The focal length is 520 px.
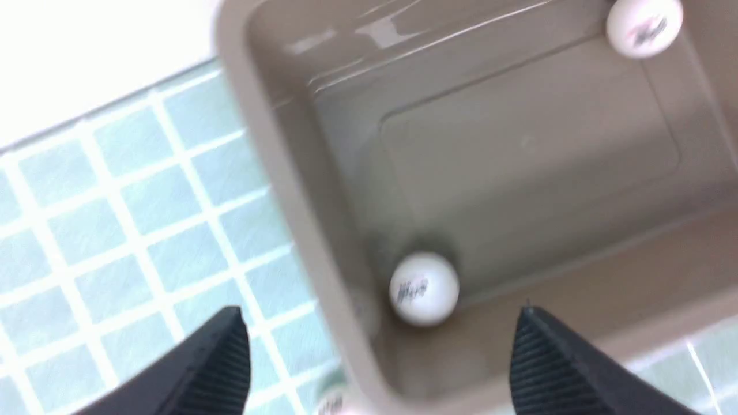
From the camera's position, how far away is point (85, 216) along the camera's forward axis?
31.6 cm

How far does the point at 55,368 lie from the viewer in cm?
31.2

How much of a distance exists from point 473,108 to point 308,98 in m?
0.10

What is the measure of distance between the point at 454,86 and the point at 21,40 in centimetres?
23.8

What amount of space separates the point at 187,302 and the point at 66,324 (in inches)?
2.85

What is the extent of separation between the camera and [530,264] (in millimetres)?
322

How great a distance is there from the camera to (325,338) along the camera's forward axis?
31.9 centimetres

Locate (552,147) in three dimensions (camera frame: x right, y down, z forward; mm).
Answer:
(112, -42, 324)

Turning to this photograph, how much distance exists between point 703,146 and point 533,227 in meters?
0.12

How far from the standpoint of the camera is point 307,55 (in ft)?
0.91

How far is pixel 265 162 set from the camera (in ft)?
0.74

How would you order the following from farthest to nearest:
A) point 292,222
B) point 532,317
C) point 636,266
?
1. point 636,266
2. point 292,222
3. point 532,317

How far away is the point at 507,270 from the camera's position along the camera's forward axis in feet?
1.05

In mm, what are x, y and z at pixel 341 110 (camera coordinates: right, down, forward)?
(-18, -64, 320)

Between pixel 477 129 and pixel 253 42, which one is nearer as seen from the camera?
pixel 253 42

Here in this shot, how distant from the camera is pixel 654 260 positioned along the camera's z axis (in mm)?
298

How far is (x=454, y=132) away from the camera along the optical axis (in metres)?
0.32

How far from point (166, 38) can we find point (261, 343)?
182 mm

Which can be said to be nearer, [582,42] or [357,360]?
[357,360]

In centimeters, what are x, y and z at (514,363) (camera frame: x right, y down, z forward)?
(3.2, 3.3, 11.6)

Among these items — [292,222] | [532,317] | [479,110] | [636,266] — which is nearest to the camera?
[532,317]

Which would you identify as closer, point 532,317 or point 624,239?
point 532,317

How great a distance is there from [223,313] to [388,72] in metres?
0.24
